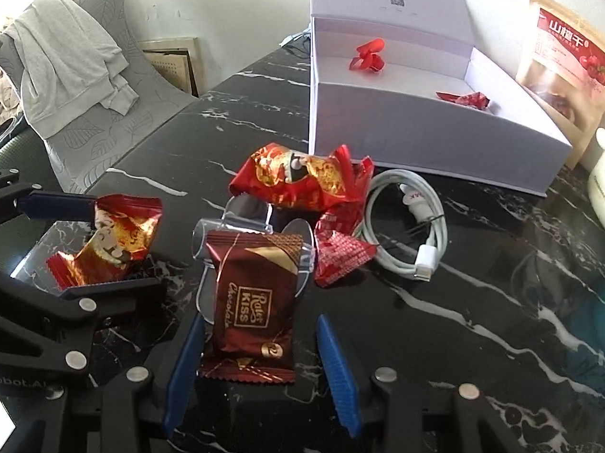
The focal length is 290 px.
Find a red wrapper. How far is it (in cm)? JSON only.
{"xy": [124, 221], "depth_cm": 14.1}
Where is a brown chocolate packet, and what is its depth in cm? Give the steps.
Pixel: (257, 266)
Edge pixels: (246, 381), (254, 233)
Apparent span = √((254 − 246)² + (381 − 233)²) = 148 px
Physical span ≈ 6.5 cm
Depth = focal length × physical span ÷ apparent span = 290 × 6.5 ÷ 148 = 12.7 cm
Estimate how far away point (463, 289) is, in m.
0.13
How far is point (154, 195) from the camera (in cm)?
19.0
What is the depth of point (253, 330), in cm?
12.0
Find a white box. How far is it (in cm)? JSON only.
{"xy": [427, 59], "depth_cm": 28.1}
